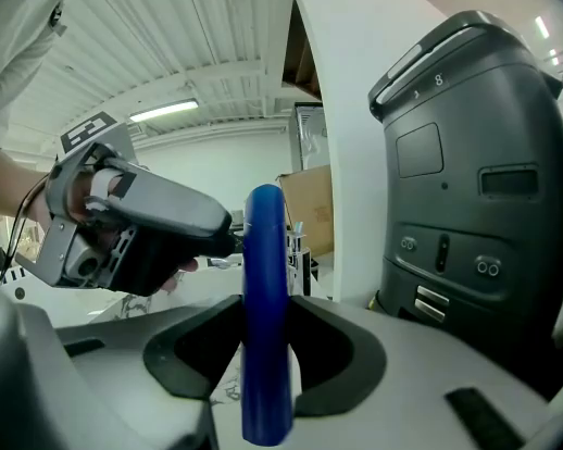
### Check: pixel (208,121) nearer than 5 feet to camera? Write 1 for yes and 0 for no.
0

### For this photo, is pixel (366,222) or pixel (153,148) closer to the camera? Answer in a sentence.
Of pixel (366,222) and pixel (153,148), the lower depth value goes to pixel (366,222).

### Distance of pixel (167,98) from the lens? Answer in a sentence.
In camera coordinates, pixel (167,98) has a depth of 6.1 feet.

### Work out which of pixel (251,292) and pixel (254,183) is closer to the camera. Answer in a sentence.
Of pixel (251,292) and pixel (254,183), the camera is closer to pixel (251,292).

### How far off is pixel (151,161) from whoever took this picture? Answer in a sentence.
The camera sees pixel (151,161) at a depth of 9.8 feet.

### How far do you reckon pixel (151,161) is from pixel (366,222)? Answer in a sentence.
As the crow flies, pixel (151,161) to pixel (366,222) is 14.3 feet.

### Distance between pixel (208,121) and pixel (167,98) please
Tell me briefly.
Straight-line distance, pixel (208,121) to pixel (167,98): 3.6 feet.

